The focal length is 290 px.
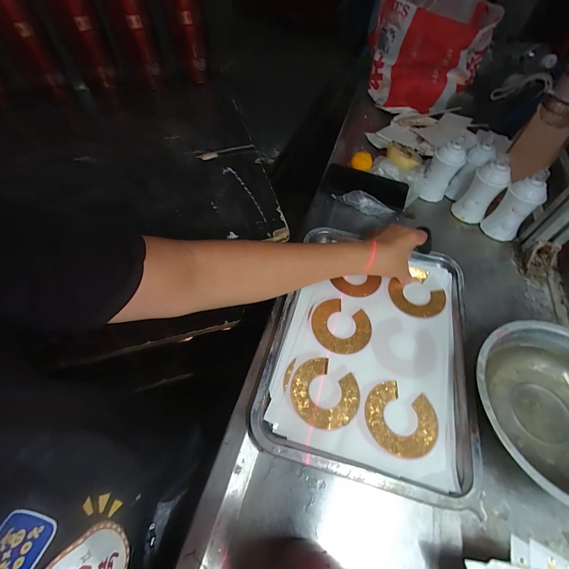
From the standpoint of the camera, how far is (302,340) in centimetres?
39.5

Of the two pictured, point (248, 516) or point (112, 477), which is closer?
point (112, 477)

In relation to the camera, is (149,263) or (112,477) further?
(149,263)

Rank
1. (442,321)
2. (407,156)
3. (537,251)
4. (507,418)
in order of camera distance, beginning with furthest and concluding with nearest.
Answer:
(407,156), (537,251), (442,321), (507,418)

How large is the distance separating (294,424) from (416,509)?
15.2 centimetres

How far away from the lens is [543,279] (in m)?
0.487

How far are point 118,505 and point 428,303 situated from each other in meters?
0.430

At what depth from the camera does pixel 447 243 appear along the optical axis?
0.529 meters

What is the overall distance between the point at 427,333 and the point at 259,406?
0.254m

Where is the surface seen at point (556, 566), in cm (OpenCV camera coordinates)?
(22.6, 23.4, 24.2)

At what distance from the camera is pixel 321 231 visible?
0.493 meters

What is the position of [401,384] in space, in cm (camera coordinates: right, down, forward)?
(15.0, 12.9, 37.4)

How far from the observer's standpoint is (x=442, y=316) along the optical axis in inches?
16.77

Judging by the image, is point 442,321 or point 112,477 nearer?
point 112,477

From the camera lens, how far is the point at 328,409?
350mm

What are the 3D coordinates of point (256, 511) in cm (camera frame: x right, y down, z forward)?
(-2.8, 23.3, 30.0)

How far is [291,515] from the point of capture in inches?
11.73

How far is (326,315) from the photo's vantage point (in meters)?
0.422

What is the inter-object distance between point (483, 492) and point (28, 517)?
0.389m

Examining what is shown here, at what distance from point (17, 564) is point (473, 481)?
381mm

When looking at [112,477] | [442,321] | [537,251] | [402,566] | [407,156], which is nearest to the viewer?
[112,477]

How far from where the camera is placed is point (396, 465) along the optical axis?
317 millimetres

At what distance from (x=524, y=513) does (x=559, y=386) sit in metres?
0.163
